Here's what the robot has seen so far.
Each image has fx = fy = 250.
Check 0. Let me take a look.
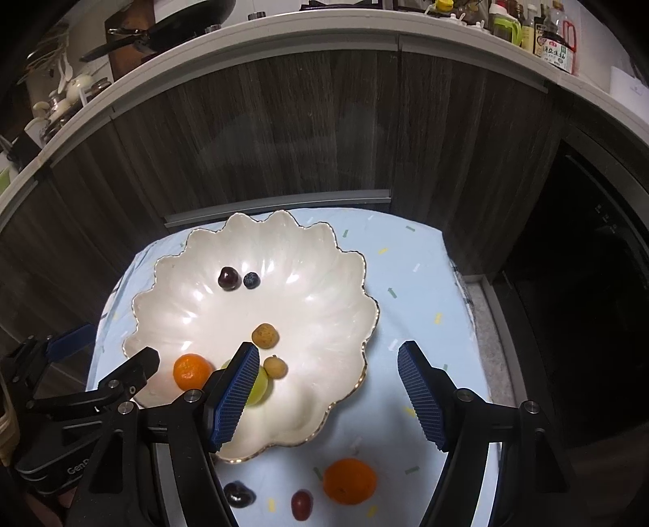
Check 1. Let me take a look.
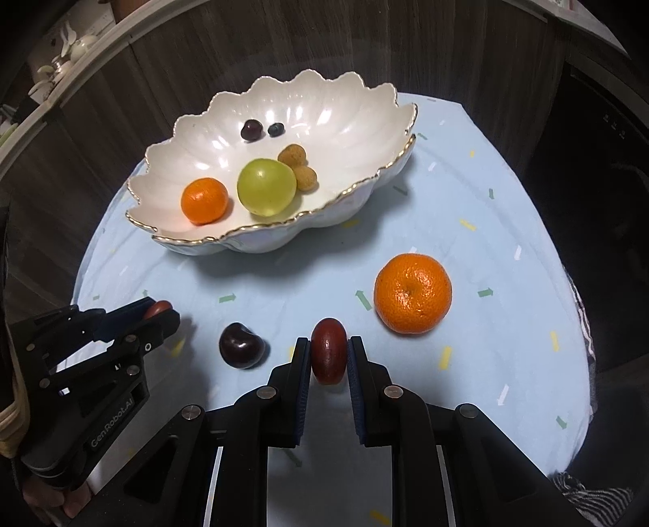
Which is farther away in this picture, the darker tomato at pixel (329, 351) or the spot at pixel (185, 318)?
The spot at pixel (185, 318) is the farther one.
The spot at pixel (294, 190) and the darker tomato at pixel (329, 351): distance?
Just about 5.2 inches.
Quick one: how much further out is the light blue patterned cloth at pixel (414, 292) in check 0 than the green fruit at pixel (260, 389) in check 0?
That's about 3.4 inches.
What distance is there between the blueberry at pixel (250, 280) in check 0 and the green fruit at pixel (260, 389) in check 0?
They're about 5.8 inches apart.
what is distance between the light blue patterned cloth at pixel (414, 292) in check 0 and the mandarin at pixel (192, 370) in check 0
I get 10.7 inches.
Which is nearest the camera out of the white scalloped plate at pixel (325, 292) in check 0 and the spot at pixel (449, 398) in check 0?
The spot at pixel (449, 398) in check 0 is closer to the camera.
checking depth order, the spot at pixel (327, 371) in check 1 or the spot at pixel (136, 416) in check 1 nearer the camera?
The spot at pixel (327, 371) in check 1, it seems.
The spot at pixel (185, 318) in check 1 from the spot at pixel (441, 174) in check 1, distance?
10.5 inches
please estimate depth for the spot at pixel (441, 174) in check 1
Around 8.4 inches.
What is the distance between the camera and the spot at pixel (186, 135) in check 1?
That's 9.5 inches.
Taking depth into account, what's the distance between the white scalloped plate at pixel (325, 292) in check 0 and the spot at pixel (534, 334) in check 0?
About 25.2 inches, straight-line.
